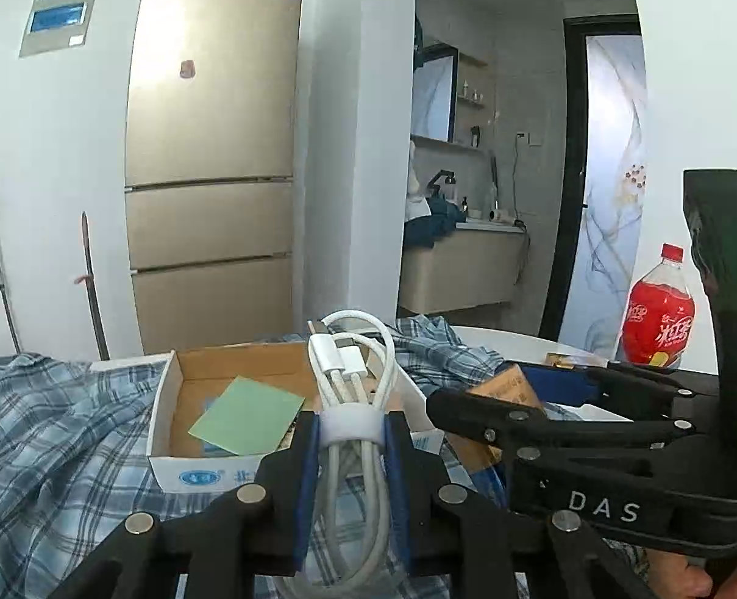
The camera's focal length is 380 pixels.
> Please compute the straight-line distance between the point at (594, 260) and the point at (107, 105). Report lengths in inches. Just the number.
96.4
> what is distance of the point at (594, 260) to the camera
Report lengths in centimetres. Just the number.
177.3
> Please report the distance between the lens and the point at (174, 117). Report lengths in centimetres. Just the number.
88.9
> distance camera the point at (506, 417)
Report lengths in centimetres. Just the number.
12.2
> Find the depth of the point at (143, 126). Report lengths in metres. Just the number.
0.851
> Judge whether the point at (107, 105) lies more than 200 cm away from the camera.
No
